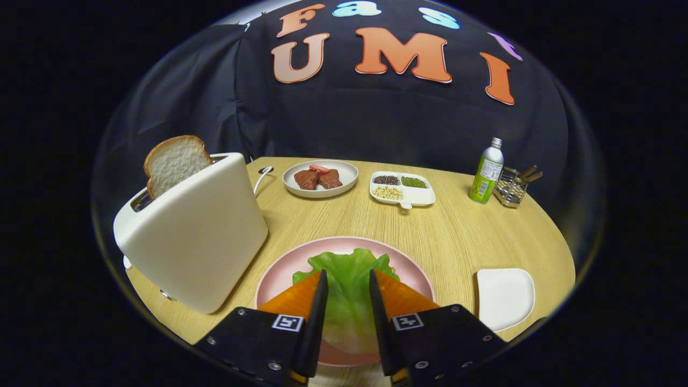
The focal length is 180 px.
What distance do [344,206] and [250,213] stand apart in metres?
0.213

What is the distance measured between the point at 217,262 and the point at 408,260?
0.243 meters

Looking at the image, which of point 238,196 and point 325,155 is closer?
point 238,196

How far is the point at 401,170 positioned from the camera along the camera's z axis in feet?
1.936

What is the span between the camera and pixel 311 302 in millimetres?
89

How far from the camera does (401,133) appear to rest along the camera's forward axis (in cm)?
63.6

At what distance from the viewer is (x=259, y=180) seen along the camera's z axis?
0.417m

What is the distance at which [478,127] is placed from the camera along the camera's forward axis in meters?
0.502

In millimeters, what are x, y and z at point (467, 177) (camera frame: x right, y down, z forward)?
(459, -102, 565)

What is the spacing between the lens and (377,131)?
0.664 m

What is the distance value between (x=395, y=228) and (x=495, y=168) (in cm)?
32.0

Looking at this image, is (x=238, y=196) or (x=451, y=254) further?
(x=451, y=254)

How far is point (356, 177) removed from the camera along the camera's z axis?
0.452m

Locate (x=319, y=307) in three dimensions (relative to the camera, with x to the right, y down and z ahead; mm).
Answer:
(-18, 74, 86)

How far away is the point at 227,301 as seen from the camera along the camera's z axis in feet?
0.540

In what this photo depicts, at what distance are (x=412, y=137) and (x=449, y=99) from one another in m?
0.253

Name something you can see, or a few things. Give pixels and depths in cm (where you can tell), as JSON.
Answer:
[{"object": "green lettuce leaf", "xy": [348, 301]}, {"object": "round wooden table", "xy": [463, 242], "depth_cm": 27.4}, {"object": "small white tray", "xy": [503, 297]}, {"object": "wire holder", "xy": [512, 186]}, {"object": "white toaster", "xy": [199, 231], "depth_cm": 13.1}, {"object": "pink plate", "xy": [276, 277], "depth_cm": 19.4}]
